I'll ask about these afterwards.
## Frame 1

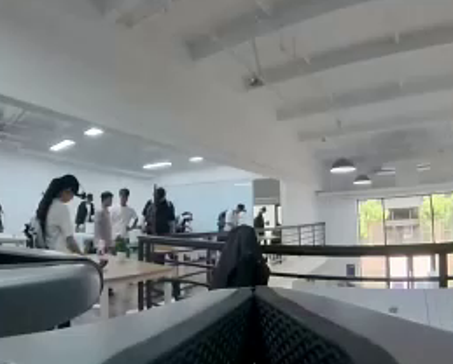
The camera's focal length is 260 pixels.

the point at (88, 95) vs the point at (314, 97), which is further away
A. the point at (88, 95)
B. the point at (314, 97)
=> B. the point at (314, 97)
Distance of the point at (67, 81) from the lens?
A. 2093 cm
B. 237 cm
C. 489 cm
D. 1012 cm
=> B. 237 cm
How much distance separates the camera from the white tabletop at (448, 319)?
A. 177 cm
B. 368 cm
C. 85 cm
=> C. 85 cm
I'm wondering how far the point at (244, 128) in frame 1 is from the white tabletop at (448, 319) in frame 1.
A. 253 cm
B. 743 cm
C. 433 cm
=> C. 433 cm
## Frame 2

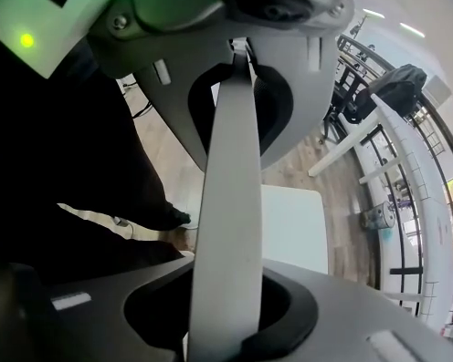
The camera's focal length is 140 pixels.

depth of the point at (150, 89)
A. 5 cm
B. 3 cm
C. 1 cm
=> A. 5 cm
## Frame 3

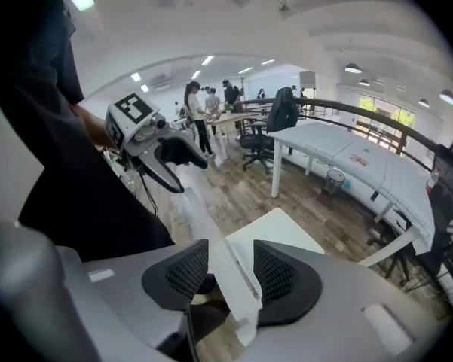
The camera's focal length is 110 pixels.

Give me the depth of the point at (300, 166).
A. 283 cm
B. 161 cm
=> B. 161 cm
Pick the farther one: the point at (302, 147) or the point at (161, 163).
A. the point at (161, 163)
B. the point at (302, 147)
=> B. the point at (302, 147)
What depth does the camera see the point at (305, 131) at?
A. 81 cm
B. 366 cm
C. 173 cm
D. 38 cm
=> A. 81 cm
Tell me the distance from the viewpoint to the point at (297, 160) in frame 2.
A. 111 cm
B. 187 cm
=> A. 111 cm
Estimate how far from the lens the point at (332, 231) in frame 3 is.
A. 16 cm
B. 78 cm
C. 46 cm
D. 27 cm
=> B. 78 cm
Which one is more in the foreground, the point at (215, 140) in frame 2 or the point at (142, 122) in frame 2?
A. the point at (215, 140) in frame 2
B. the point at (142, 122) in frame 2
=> A. the point at (215, 140) in frame 2
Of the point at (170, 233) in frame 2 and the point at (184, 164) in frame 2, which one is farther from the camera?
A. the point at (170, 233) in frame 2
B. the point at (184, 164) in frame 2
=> B. the point at (184, 164) in frame 2
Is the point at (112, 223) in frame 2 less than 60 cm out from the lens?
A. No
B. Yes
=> A. No
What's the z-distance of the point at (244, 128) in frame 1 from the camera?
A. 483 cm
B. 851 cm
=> A. 483 cm
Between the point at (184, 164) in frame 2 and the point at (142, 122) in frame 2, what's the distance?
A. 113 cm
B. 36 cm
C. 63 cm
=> C. 63 cm
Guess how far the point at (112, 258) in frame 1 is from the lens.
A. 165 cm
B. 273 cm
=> B. 273 cm
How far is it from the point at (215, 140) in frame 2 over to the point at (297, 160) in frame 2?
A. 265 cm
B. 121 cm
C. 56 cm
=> B. 121 cm
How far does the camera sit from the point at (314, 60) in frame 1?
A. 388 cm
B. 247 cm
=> A. 388 cm
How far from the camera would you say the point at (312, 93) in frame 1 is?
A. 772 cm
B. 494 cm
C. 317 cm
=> B. 494 cm
